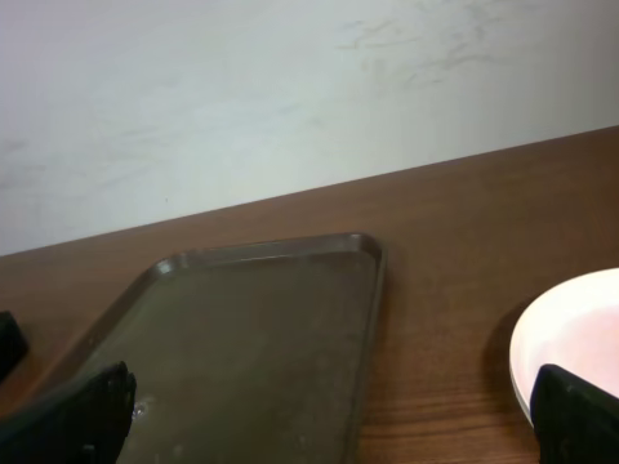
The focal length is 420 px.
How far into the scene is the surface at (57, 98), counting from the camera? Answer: Approx. 61.3 centimetres
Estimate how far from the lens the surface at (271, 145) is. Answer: Approx. 61.8 centimetres
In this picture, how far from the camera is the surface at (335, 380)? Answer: Approx. 31.2 centimetres
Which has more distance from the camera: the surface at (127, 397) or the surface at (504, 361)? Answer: The surface at (504, 361)
